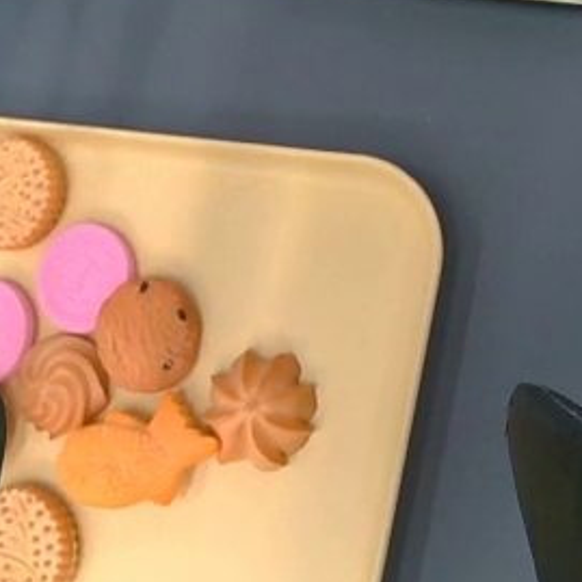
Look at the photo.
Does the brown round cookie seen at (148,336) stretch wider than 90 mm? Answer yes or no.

no

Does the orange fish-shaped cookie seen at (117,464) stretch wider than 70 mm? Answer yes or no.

no

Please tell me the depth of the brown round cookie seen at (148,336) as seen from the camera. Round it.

roughly 32 cm

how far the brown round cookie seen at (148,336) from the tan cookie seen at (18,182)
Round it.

roughly 9 cm

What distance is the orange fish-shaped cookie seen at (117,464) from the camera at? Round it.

roughly 32 cm

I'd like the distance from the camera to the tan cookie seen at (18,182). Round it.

roughly 35 cm

